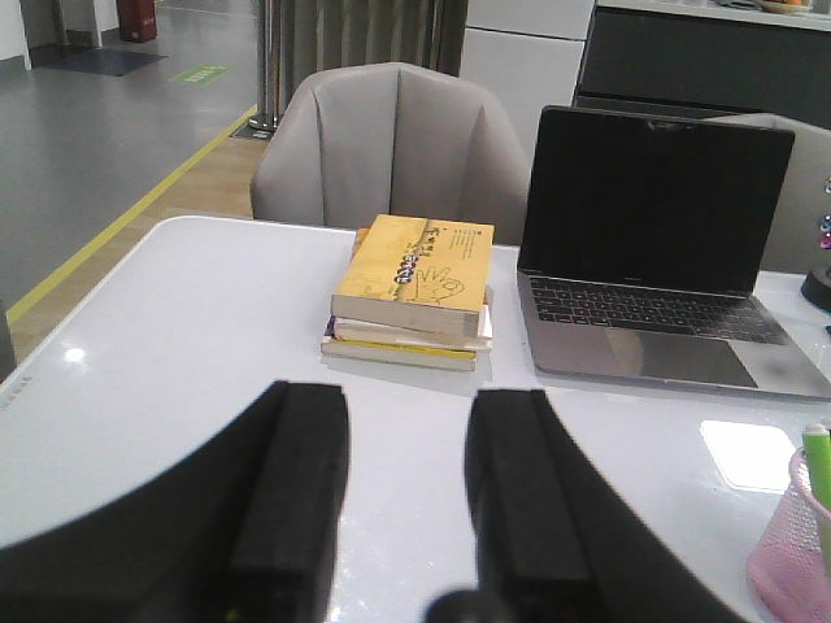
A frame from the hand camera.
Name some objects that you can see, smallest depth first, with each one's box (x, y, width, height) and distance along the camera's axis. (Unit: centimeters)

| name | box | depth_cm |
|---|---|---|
| pink mesh cup | [747, 449, 84, 174] | 40.9 |
| yellow book | [331, 214, 162, 123] | 65.8 |
| gray laptop | [518, 106, 313, 294] | 79.8 |
| gray upholstered chair | [713, 113, 118, 161] | 104.3 |
| gray upholstered chair | [251, 62, 279, 182] | 109.8 |

